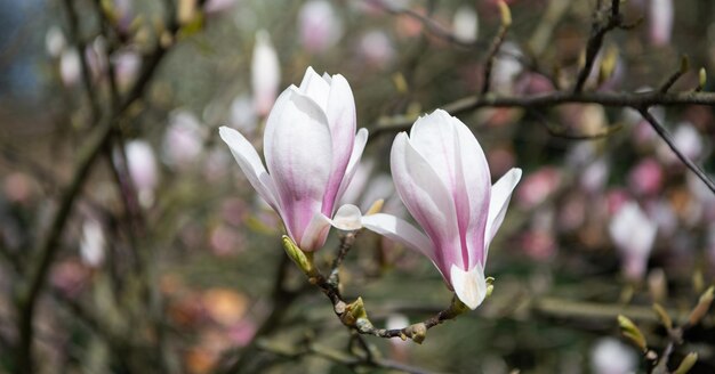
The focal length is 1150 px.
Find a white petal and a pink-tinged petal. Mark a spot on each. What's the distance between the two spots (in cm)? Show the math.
White petal: at (458, 175), depth: about 58.6 cm
Pink-tinged petal: at (298, 157), depth: about 59.2 cm
Difference in the image plane: about 8.3 cm
Depth difference = 59.2 - 58.6 = 0.6 cm
Total distance = sqrt(difference in the image plane^2 + depth difference^2) = sqrt(8.3^2 + 0.6^2) = 8.3 cm
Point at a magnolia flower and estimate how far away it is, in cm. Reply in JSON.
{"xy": [447, 201], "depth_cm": 58.6}
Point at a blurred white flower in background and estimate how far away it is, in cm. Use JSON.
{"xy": [265, 73], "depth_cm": 99.5}
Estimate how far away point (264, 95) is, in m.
1.00
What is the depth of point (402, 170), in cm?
57.9
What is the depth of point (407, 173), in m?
0.58
